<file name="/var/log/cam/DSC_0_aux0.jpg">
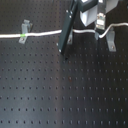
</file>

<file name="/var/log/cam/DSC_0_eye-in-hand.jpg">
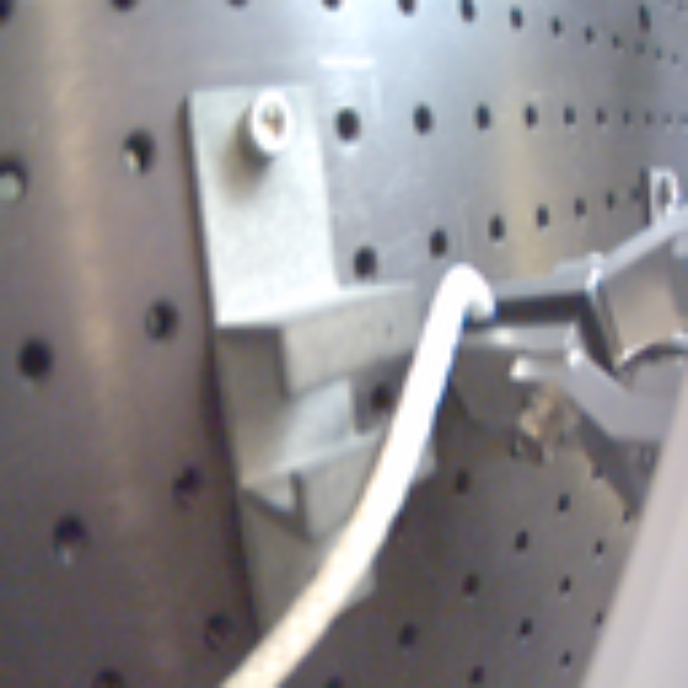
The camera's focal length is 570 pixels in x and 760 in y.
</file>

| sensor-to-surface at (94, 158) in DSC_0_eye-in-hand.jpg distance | 0.091m |
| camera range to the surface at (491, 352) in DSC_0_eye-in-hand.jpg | 0.116m |
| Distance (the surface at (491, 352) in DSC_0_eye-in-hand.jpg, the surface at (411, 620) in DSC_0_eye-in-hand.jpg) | 0.059m |
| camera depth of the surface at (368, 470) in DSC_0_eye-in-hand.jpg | 0.093m |
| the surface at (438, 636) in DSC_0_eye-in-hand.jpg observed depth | 0.146m |
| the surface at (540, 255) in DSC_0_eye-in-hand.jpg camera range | 0.169m |
